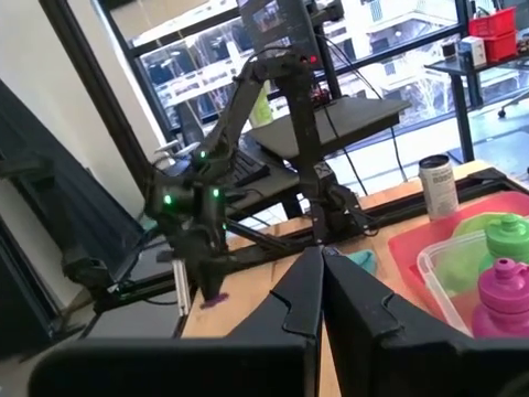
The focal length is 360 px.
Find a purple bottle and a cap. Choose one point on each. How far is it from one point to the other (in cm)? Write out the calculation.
Purple bottle: pixel (513, 313), depth: about 30.6 cm
Cap: pixel (508, 287), depth: about 30.6 cm
Gap in the image plane: about 2.3 cm
Depth gap = 30.6 - 30.6 = 0.0 cm
Distance = sqrt(gap in the image plane^2 + depth gap^2) = sqrt(2.3^2 + 0.0^2) = 2.3 cm
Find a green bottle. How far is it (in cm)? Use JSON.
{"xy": [513, 235], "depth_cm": 36.3}
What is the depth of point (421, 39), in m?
3.428
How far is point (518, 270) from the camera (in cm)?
31.1
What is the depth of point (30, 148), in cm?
255.7
